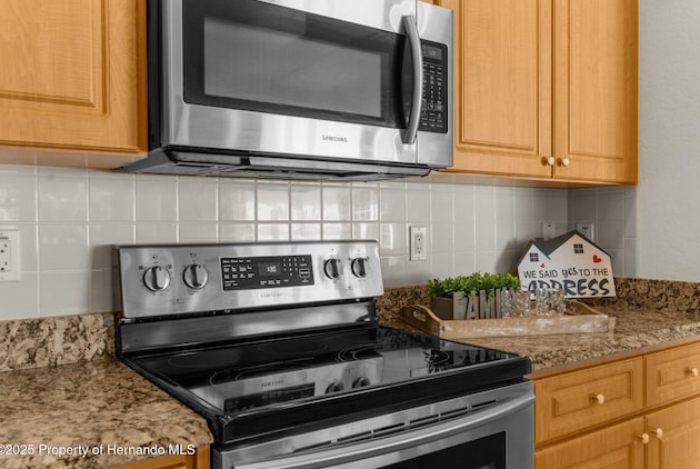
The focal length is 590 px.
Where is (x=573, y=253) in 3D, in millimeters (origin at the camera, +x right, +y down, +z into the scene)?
(841, 73, 2215)

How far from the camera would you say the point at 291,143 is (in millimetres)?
1281

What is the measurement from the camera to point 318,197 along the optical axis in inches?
69.0

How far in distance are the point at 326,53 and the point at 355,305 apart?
72 centimetres

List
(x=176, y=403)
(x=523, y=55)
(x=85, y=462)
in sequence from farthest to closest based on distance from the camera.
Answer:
(x=523, y=55)
(x=176, y=403)
(x=85, y=462)

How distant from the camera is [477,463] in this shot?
1245 mm

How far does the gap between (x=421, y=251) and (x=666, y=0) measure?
4.12 feet

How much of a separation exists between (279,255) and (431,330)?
0.48 metres

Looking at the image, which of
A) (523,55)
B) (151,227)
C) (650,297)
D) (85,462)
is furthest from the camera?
(650,297)

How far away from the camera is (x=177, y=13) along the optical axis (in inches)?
44.7

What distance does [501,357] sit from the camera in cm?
133

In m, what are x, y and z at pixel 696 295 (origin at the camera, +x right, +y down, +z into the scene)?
(1.18, 0.21, 2.01)

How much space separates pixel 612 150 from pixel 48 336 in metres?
1.84

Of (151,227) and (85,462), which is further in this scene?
(151,227)

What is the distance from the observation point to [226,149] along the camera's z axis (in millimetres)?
1208

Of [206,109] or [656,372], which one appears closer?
[206,109]

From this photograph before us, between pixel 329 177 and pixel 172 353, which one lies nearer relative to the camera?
pixel 172 353

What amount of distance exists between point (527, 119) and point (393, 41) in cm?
58

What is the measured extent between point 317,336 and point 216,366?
39 cm

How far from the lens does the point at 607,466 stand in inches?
62.3

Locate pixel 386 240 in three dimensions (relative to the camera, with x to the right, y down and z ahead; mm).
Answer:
(116, 20, 1901)

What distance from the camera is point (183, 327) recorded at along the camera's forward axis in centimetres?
143

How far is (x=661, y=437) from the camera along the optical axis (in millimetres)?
1710
